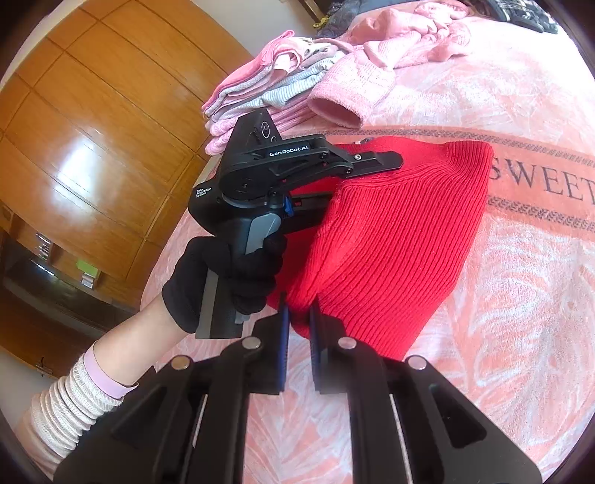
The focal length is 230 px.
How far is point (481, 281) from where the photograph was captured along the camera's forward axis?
0.520 feet

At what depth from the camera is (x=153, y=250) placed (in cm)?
152.5

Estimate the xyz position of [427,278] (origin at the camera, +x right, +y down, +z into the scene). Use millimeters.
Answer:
(83, 22, 128)

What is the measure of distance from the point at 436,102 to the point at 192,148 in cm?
175.2

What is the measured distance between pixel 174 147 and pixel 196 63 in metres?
0.810

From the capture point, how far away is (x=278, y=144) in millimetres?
141

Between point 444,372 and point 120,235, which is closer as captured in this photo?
point 444,372

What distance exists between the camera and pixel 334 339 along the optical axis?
0.267 feet

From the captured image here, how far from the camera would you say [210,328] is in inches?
6.44

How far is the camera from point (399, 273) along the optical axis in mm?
132

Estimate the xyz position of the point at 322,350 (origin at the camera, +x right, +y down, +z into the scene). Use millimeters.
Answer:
(9, 38, 76)

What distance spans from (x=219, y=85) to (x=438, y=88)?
1.779 ft

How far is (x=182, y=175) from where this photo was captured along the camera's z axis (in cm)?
156.1

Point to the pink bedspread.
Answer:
(521,298)

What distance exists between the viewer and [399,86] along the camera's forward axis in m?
0.356

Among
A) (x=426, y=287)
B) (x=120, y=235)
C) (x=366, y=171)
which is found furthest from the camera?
(x=120, y=235)

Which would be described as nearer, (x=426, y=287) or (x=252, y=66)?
(x=426, y=287)

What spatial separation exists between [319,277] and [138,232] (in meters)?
1.765
